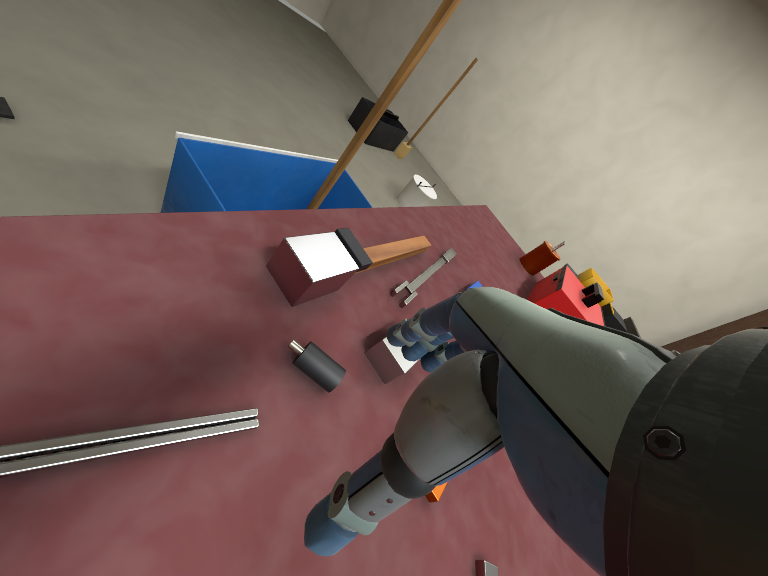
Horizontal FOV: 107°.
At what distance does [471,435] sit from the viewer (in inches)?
2.75

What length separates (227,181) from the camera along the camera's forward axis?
1.283 m

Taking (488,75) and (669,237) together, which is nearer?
(669,237)

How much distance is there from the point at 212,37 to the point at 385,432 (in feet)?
11.052

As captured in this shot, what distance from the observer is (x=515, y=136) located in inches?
151.97

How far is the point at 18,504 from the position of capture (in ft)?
0.631

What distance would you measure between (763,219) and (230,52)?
530.6cm

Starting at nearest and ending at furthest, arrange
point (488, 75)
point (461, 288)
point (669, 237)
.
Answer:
point (461, 288) → point (669, 237) → point (488, 75)

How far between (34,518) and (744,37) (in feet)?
16.532

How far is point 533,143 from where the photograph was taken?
3768 millimetres

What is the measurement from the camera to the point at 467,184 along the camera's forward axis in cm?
434.7

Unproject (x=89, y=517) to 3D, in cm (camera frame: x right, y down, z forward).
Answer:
(-21.3, 16.6, 20.7)

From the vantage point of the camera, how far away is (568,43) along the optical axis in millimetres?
3351

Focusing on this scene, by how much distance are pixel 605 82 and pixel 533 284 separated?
351.8cm

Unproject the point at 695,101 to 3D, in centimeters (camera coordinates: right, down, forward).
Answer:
(318.8, -190.8, 292.9)

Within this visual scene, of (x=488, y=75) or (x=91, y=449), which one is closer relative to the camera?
(x=91, y=449)

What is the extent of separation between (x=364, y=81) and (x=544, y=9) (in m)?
2.676

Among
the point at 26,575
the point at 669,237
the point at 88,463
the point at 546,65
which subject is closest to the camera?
the point at 26,575

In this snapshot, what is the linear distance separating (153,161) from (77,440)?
162.6 centimetres

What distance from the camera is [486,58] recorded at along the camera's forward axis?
3830 millimetres

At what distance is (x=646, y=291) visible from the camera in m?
3.496

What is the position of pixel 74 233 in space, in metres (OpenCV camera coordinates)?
(-0.321, -0.057, 0.297)

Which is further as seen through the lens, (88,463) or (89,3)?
(89,3)
